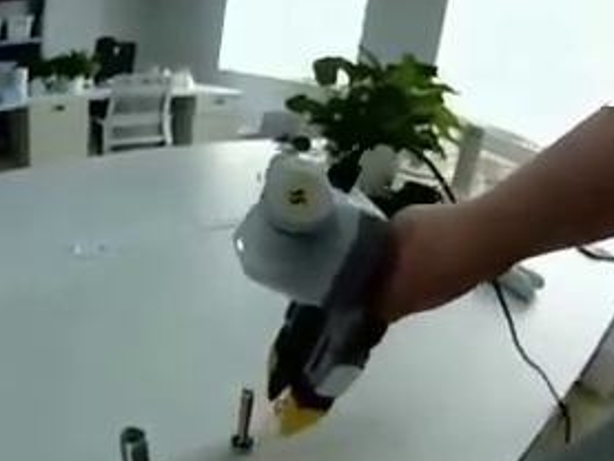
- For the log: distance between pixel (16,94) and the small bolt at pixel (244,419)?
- 3.19 meters
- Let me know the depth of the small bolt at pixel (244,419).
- 0.35 meters
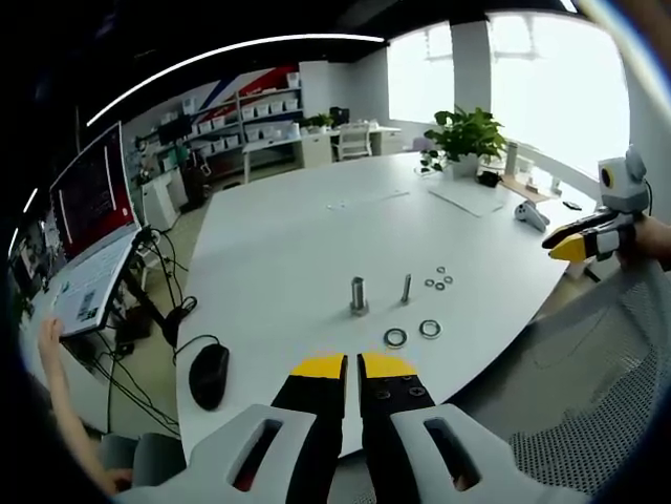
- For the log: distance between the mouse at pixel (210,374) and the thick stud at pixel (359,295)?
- 0.27 meters
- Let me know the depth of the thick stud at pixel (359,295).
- 0.35 meters
